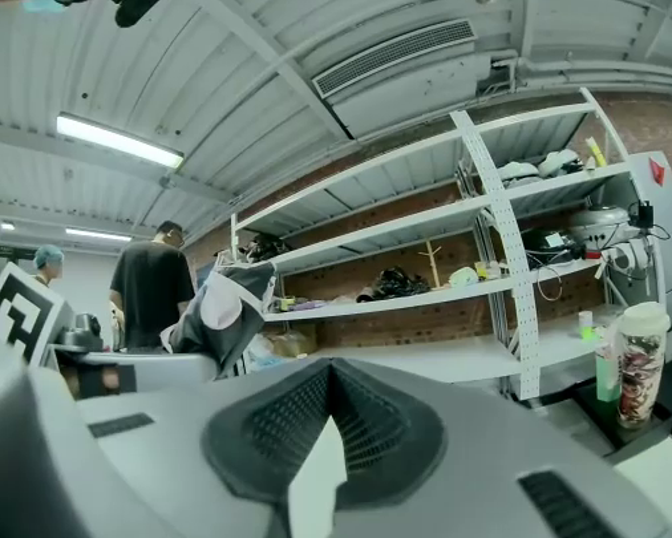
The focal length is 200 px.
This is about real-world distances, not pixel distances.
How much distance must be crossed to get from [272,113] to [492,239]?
2.232 m

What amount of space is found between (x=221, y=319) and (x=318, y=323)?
191.3cm

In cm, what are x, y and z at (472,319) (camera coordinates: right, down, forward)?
(103.4, 39.0, 133.6)

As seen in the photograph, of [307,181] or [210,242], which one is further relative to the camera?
[210,242]

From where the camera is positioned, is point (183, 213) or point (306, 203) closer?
point (306, 203)

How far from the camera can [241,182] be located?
260.7 centimetres

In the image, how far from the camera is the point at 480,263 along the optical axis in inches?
39.17

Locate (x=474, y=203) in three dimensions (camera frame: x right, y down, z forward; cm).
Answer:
(68.1, -31.5, 83.9)

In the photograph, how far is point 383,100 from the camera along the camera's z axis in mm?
1293

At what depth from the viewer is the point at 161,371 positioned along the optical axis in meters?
0.102

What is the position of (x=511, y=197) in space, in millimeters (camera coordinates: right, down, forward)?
(860, -344, 757)

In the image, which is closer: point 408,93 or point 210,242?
point 408,93

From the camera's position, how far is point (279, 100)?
4.785 ft

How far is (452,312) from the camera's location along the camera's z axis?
4.640 ft

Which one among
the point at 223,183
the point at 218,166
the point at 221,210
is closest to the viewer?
the point at 218,166

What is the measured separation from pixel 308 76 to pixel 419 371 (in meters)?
2.288

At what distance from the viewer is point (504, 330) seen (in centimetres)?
114.6

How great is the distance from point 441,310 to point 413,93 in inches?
69.09

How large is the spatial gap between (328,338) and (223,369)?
1.860m

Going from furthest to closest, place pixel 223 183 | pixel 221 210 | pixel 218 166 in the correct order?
pixel 221 210
pixel 223 183
pixel 218 166

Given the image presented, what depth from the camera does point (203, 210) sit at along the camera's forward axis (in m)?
3.128

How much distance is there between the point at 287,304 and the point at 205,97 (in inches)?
74.46

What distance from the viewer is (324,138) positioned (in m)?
2.033
